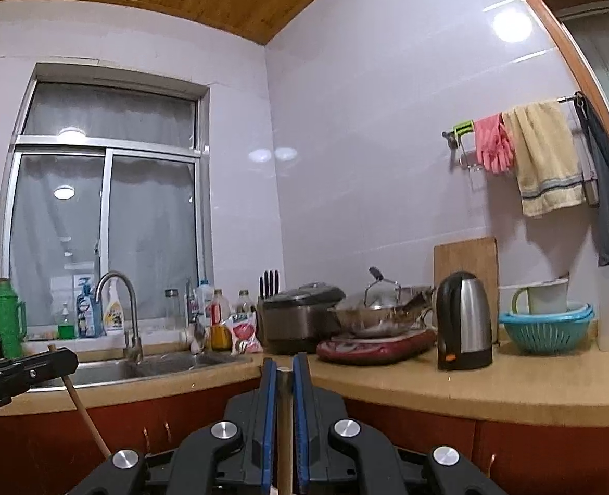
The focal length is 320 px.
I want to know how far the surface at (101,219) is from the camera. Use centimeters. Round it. 133
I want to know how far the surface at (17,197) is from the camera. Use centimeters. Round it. 111
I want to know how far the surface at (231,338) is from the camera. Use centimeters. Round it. 130
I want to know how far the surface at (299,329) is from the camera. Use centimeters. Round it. 109
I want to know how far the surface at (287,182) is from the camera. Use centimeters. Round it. 187
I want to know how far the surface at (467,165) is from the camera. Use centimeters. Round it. 105
